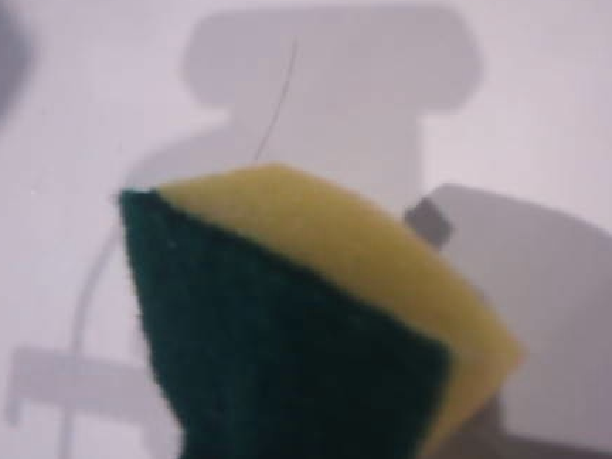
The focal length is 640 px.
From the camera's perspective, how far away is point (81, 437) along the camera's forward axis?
18.4 centimetres

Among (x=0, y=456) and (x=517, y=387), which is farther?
(x=0, y=456)

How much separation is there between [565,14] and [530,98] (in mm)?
23

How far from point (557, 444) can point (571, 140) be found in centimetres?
6.8

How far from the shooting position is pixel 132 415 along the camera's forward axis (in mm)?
179

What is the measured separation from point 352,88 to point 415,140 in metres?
0.025

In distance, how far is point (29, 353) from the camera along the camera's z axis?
0.198 meters

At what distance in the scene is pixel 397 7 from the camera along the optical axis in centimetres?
17.5

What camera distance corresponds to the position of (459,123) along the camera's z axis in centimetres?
16.0

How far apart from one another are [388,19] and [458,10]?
0.063 feet

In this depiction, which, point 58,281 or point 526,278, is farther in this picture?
point 58,281

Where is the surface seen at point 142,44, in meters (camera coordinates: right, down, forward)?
(-0.052, -0.059, 0.210)

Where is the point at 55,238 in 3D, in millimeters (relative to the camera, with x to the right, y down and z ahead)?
(-76, 3, 205)

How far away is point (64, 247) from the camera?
0.665ft

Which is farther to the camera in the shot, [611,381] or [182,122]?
[182,122]

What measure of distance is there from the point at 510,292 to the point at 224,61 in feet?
0.356

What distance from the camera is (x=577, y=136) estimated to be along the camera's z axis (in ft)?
0.482

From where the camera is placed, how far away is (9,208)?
0.708 ft

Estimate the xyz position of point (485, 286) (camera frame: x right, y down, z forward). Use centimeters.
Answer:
(4.2, 1.3, 14.8)

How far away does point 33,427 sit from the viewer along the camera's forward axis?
0.191m
